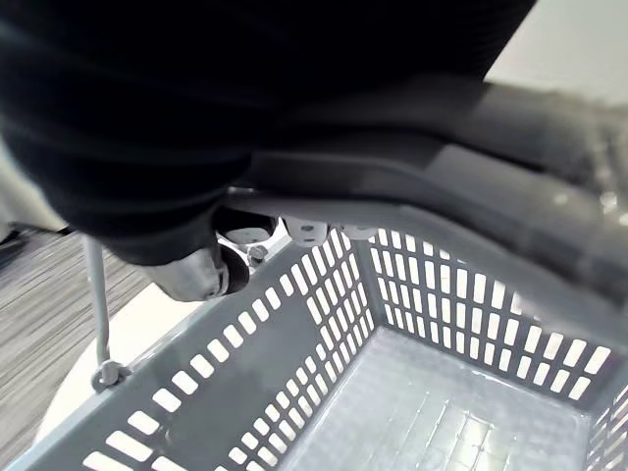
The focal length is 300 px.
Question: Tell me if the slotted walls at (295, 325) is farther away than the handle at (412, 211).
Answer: yes

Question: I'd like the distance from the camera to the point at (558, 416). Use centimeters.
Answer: 25.1

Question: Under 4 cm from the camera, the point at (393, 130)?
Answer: no

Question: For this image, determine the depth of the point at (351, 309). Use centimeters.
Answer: 30.5

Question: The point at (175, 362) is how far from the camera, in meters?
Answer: 0.169

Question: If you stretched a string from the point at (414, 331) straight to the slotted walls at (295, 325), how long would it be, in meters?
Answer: 0.149

